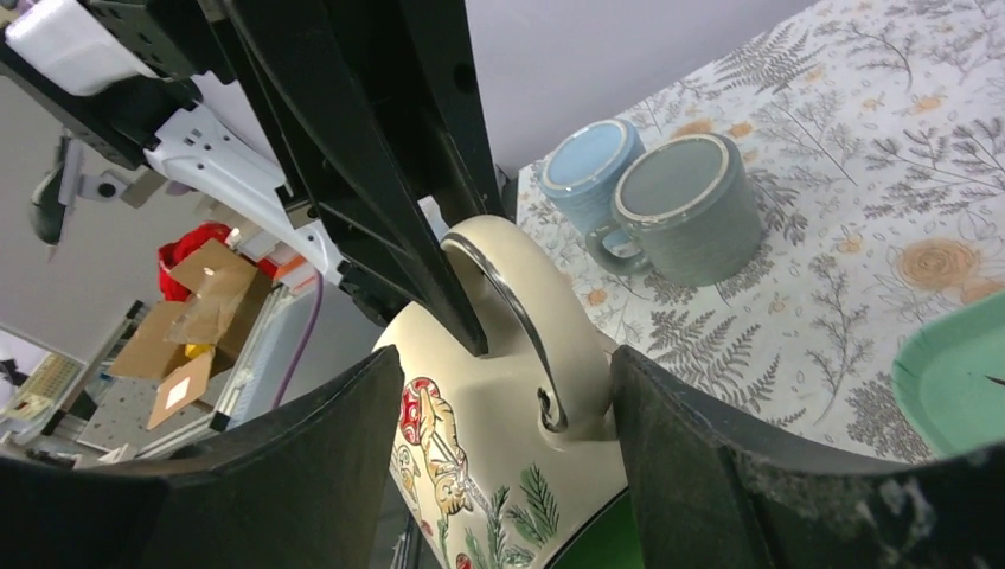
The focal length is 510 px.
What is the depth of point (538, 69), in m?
0.675
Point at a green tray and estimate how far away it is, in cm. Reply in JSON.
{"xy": [951, 358], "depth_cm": 28.4}
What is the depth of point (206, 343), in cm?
120.0
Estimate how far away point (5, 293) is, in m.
1.434
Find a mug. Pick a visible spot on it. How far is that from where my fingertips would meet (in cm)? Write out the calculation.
Where the fingertips would meet: pixel (504, 353), depth ≈ 14.9 cm
Mug: pixel (682, 204), depth ≈ 36.7 cm
Forward = object depth − fingertip depth = 36.7 − 14.9 = 21.8 cm
Right of the fingertips ≈ 12.6 cm
Down from the fingertips ≈ -8.0 cm
Total distance = √(forward² + right² + down²) = √(21.8² + 12.6² + (-8.0)²) = 26.4 cm
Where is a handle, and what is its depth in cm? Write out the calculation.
Location: (486, 243)
Edges: (478, 217), (596, 424)
Span in pixels = √((596 − 478)² + (424 − 217)²) = 238 px
Actual span ≈ 6.4 cm
Depth = focal length × actual span ÷ span in pixels = 510 × 6.4 ÷ 238 = 13.7 cm
